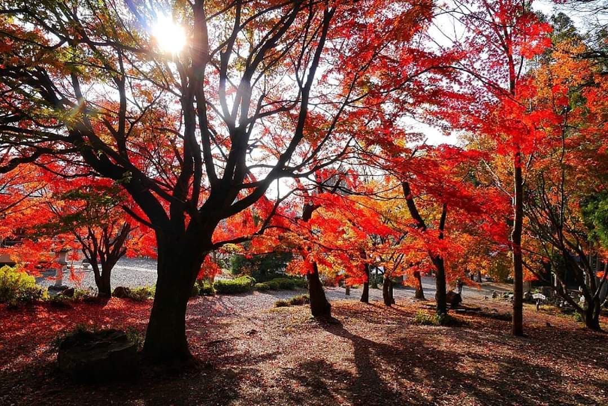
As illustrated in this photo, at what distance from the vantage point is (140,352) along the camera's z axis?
6.34 meters

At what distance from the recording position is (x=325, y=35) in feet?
17.9

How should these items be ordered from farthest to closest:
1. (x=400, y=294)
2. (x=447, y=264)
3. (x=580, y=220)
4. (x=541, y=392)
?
(x=400, y=294) > (x=447, y=264) > (x=580, y=220) > (x=541, y=392)

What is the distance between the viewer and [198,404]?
479 centimetres

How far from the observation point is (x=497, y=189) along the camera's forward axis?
476 inches

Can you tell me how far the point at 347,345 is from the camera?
27.7ft

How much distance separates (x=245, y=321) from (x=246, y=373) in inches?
279

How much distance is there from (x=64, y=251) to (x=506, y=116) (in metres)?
21.4

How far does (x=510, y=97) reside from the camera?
878 centimetres

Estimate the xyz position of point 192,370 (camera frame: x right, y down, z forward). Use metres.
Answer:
(-2.06, 3.10, 6.22)

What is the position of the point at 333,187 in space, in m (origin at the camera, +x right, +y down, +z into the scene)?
(0.61, -0.32, 6.95)

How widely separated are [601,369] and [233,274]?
2548 centimetres

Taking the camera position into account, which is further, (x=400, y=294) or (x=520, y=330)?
(x=400, y=294)

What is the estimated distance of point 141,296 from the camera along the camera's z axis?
56.3 feet

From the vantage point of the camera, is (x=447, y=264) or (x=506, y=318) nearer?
(x=506, y=318)

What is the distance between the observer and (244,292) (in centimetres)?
2364

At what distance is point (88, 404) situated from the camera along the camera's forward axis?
463 centimetres

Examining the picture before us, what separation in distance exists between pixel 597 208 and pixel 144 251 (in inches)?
749

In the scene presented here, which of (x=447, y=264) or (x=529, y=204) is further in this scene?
(x=447, y=264)

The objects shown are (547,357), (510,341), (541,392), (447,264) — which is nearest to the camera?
(541,392)

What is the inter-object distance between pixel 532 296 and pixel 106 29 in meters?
28.3

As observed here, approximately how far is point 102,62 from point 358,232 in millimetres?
8953

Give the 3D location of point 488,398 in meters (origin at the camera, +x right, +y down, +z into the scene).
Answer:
(2.71, 2.87, 4.94)
